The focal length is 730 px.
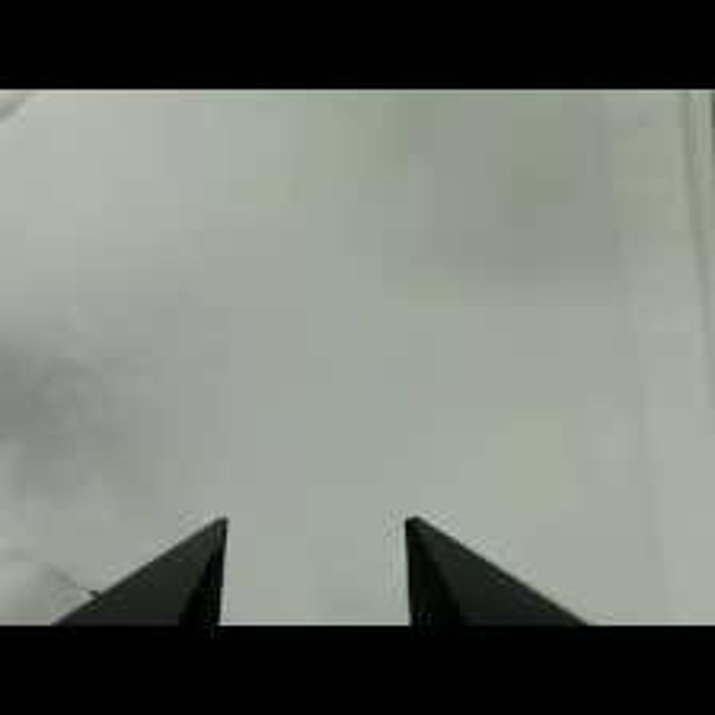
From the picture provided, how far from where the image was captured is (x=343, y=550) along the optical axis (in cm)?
33.1

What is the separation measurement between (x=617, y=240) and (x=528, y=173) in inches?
1.45

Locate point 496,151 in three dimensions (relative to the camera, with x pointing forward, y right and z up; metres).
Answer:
(0.245, 0.062, 0.082)

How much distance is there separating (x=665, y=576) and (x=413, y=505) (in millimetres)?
97

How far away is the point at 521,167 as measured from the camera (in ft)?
0.787

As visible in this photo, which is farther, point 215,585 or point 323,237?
point 323,237

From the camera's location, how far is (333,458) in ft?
1.063

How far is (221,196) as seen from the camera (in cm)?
33.6

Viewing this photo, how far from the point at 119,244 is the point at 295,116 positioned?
0.462 feet

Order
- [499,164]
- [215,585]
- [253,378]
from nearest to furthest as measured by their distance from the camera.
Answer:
[215,585] → [499,164] → [253,378]

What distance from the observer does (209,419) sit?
0.378 m

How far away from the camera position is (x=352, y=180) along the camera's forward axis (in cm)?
28.6

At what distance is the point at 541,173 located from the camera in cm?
23.6

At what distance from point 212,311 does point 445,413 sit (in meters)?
0.136

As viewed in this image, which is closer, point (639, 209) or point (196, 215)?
point (639, 209)

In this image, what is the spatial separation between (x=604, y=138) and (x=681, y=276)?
47 millimetres

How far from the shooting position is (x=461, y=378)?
0.891 ft

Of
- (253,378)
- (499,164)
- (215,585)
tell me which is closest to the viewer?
(215,585)

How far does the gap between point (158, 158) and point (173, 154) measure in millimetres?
12

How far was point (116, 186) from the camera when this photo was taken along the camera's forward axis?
0.386 meters

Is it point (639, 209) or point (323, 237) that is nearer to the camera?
point (639, 209)

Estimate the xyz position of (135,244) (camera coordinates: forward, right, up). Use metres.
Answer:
(0.386, -0.092, 0.081)

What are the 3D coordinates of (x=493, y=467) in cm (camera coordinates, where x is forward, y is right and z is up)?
(27.0, 6.7, -2.6)
